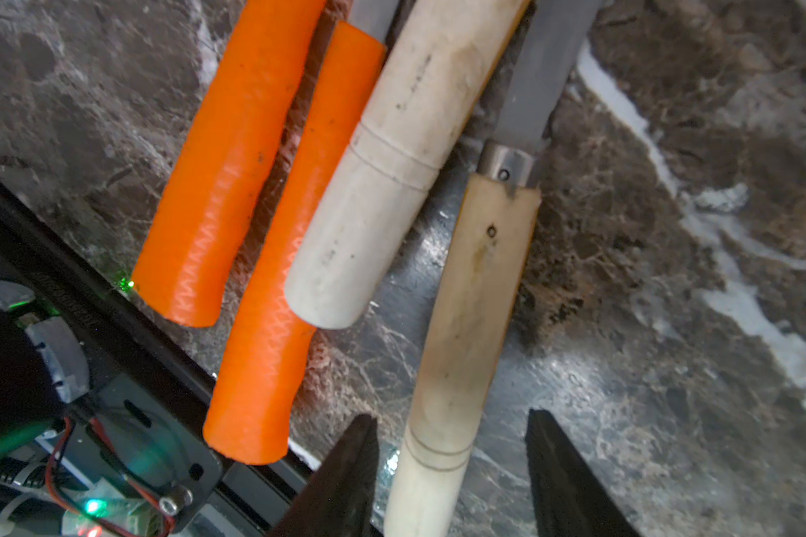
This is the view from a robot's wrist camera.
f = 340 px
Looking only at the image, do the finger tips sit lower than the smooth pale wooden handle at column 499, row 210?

yes

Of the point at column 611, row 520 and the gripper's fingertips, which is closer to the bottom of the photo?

the point at column 611, row 520

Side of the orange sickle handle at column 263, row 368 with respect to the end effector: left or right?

left

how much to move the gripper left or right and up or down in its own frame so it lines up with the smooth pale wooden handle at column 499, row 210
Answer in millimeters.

right 11 mm and up 55 mm

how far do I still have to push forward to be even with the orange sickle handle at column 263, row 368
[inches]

roughly 0.9 in

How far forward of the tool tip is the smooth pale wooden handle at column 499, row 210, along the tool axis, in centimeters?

roughly 1.7 cm

